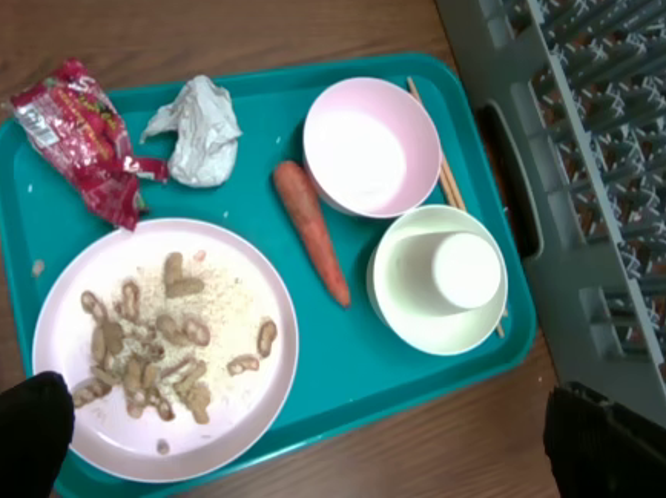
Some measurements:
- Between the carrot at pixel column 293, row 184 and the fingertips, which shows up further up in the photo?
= the carrot at pixel column 293, row 184
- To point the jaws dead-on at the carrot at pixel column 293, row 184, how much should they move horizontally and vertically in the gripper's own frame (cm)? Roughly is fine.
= left by 1, down by 8
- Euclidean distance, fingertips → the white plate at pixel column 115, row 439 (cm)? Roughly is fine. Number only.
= 32
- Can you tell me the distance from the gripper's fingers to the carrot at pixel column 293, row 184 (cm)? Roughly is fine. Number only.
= 31
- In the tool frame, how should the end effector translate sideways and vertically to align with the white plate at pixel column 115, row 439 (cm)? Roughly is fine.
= left by 14, down by 22
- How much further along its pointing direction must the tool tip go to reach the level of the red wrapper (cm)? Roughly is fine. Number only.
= 29
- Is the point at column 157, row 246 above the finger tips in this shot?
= yes
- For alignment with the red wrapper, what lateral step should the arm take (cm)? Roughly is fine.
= left by 18
